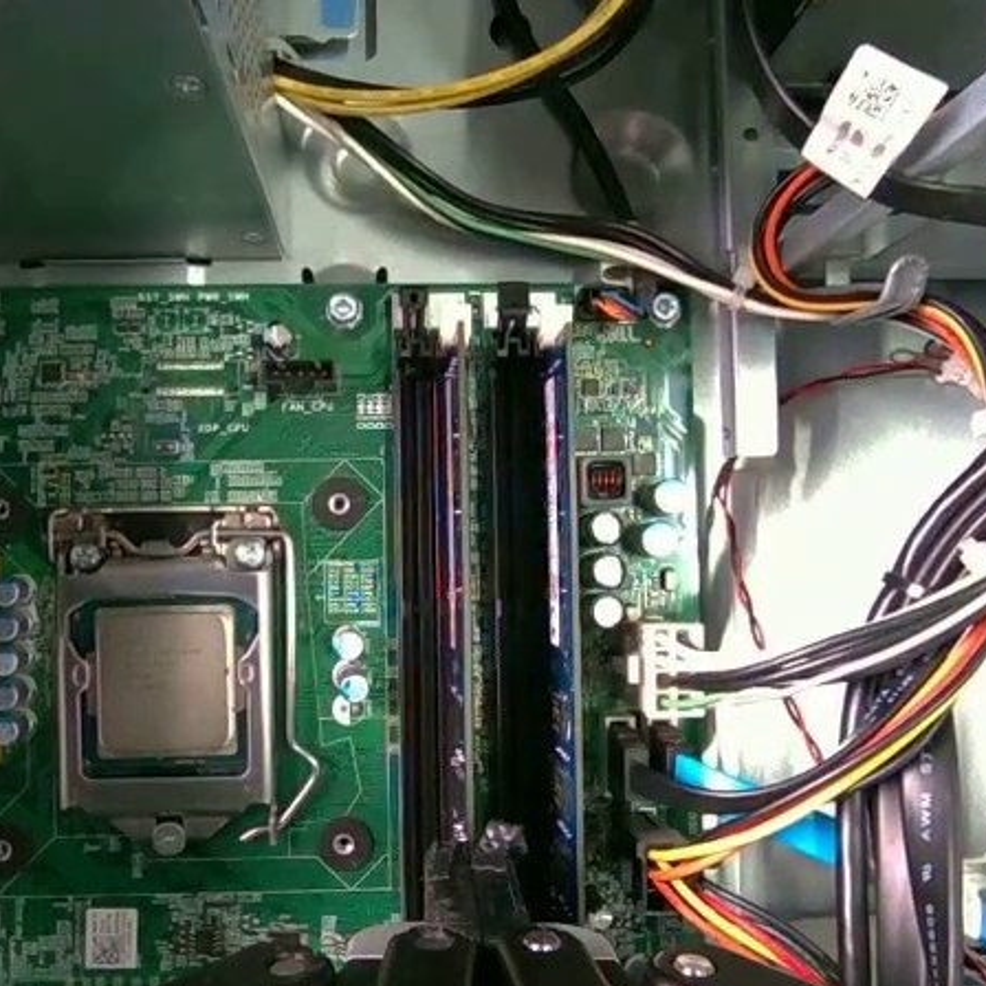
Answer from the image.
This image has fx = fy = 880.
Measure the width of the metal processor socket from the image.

Measured across, the metal processor socket comes to 0.050 m.

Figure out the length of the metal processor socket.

Based on the photo, the length of the metal processor socket is estimated at 0.073 m.

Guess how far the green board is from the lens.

The z-distance from the camera to the green board is 0.196 m.

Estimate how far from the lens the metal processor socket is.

The metal processor socket sits 0.188 m from the camera.

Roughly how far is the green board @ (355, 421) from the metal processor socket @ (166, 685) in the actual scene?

The vector from the green board to the metal processor socket has a length of 0.071 m.

